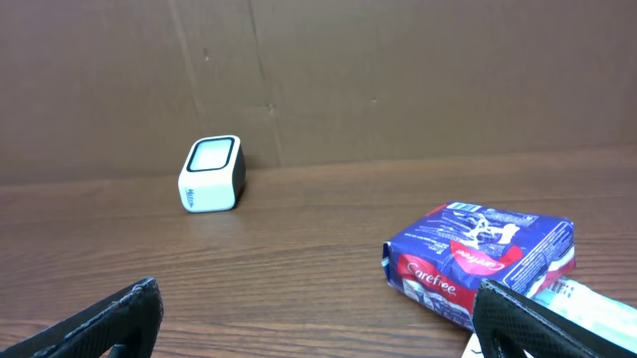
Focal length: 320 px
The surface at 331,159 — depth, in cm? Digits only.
65.0
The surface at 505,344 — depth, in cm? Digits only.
8.1
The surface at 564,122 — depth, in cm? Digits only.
56.2
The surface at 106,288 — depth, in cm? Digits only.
38.8
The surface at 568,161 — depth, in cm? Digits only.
53.3
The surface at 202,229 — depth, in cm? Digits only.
48.5
